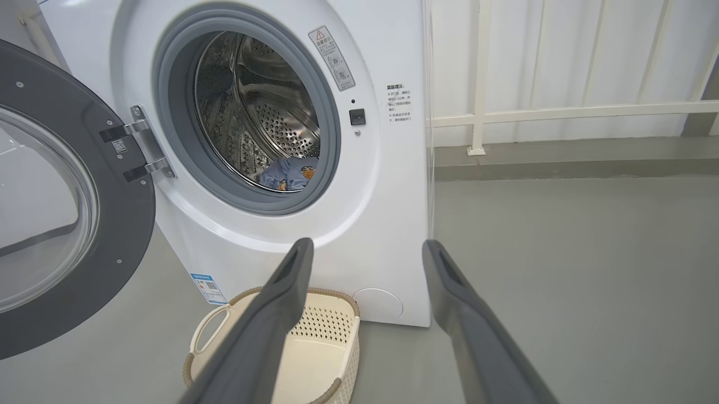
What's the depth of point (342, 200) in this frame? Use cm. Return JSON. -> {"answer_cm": 44.5}
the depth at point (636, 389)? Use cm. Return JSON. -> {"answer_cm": 39.4}
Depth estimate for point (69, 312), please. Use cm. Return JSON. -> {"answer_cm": 40.2}
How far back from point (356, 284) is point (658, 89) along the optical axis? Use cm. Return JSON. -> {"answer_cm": 39.0}
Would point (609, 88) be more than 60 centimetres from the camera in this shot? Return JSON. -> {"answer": true}
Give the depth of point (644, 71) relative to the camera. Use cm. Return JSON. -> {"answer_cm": 88.6}
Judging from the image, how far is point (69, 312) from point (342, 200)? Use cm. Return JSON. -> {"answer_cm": 45.7}
